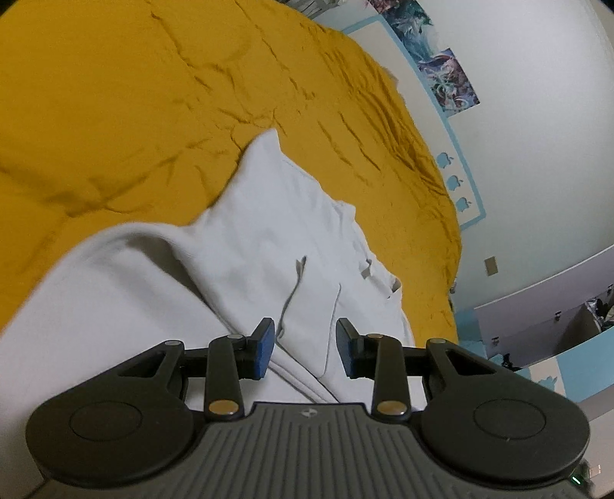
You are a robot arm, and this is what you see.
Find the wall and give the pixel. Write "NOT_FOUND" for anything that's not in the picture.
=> (537, 134)
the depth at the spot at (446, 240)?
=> 1.56m.
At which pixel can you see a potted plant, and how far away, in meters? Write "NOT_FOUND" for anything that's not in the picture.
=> NOT_FOUND
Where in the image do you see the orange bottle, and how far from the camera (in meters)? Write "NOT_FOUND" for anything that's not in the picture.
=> NOT_FOUND
